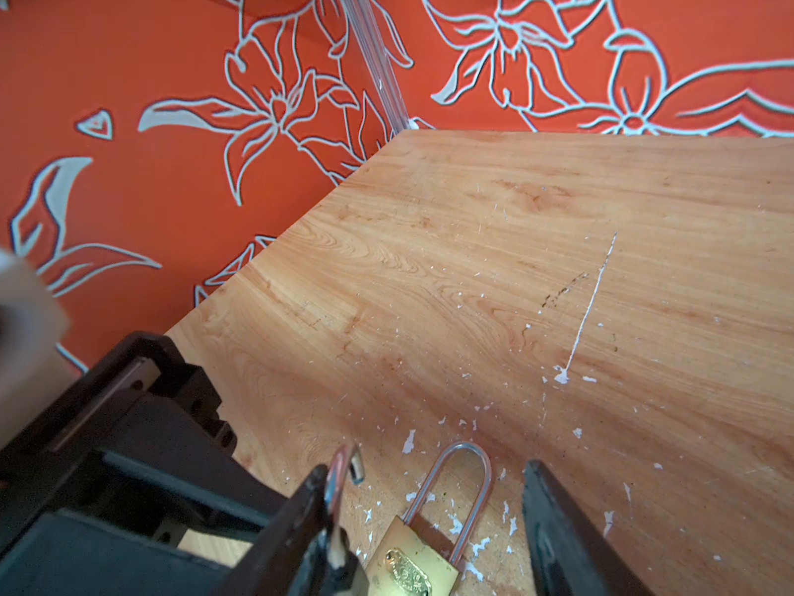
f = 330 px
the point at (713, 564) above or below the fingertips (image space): below
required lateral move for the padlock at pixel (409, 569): left
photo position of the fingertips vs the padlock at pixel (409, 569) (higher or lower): higher
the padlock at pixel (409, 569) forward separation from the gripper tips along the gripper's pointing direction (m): 0.06
